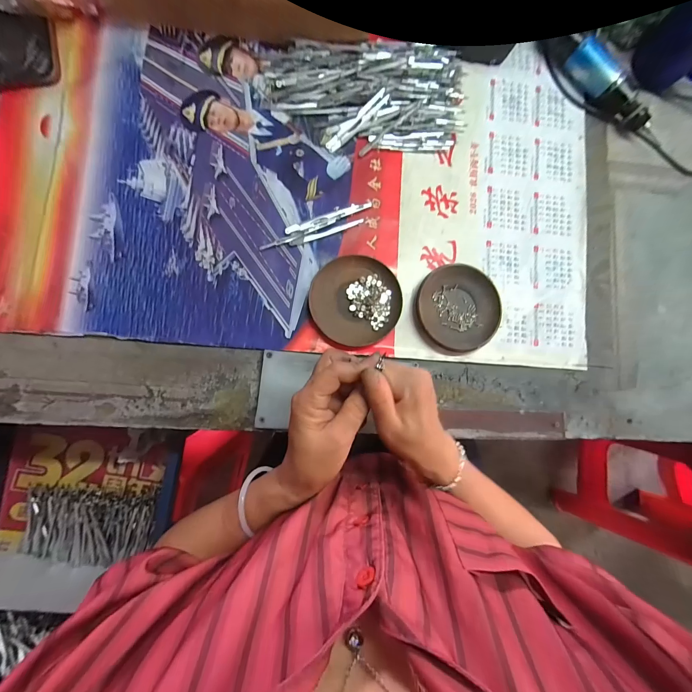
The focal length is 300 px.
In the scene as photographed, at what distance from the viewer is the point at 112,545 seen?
0.472m

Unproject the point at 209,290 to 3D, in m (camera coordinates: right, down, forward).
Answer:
(-0.171, -0.070, 0.379)

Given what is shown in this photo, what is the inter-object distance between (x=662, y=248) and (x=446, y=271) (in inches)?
13.61

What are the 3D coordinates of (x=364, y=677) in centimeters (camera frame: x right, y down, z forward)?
(1.0, 17.6, 16.1)

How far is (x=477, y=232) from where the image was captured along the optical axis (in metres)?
0.429

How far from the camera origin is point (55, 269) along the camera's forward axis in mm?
360

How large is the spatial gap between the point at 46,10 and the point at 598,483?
150.7 cm

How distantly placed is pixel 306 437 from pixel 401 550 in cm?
10.5

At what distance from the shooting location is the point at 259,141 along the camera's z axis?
1.331ft

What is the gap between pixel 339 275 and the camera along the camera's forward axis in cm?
39.1

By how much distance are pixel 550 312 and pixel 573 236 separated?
123 mm

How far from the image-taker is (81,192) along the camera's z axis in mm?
372

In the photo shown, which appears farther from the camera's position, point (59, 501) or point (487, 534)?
point (59, 501)

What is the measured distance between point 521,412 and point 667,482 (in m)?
1.075

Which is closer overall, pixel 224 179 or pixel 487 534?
pixel 487 534

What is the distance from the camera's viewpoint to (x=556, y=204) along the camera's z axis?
44.7cm

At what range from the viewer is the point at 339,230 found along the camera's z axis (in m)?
0.404

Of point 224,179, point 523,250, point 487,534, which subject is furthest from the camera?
point 523,250

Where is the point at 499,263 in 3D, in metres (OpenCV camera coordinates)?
(0.217, -0.116, 0.428)

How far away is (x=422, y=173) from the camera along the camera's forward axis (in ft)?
1.402

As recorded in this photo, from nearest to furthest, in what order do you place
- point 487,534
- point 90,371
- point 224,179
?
point 487,534 → point 90,371 → point 224,179

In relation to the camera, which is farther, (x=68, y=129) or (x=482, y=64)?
(x=482, y=64)

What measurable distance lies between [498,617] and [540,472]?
1058 millimetres
